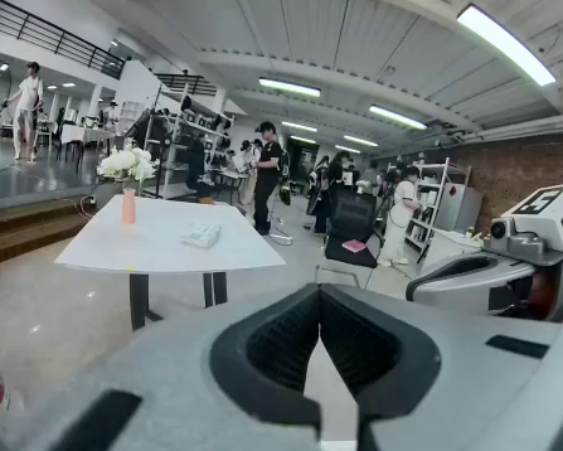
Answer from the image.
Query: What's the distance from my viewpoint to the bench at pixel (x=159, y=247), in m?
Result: roughly 0.622 m
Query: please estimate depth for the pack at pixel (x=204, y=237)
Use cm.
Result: roughly 68.9 cm
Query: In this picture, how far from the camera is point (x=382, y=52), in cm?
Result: roughly 160.0 cm
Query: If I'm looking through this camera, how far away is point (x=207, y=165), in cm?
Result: roughly 385.4 cm
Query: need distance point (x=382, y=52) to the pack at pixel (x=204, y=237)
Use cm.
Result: roughly 287.2 cm
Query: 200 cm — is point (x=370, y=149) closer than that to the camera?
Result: no
